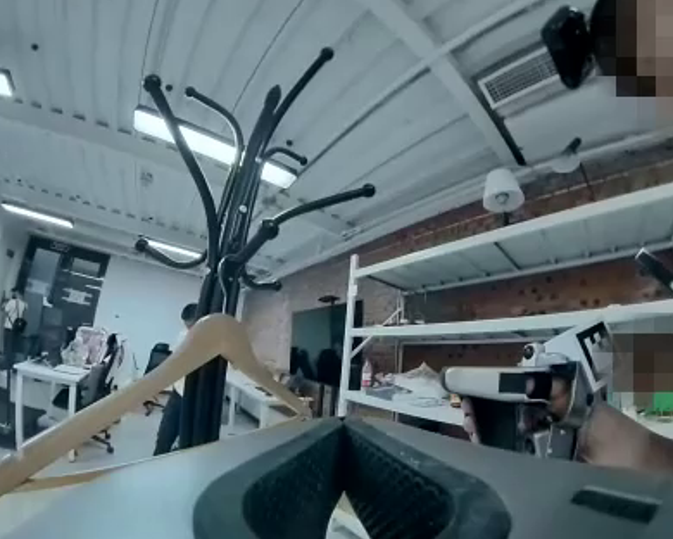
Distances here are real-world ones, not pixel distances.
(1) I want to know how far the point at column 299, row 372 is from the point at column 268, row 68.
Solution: About 2.66 meters apart.
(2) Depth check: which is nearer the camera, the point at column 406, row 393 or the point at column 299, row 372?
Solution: It looks like the point at column 406, row 393 is nearer.
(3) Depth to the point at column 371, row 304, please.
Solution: The point at column 371, row 304 sits about 2.44 meters away.
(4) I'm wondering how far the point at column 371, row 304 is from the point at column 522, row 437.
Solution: ~2.24 meters
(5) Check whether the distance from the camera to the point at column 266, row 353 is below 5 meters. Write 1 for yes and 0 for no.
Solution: 1
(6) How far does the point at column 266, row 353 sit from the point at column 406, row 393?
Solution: 3.09 meters
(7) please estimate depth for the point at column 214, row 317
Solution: The camera is 0.27 meters from the point at column 214, row 317.
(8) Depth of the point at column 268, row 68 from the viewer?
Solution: About 1.44 meters from the camera.
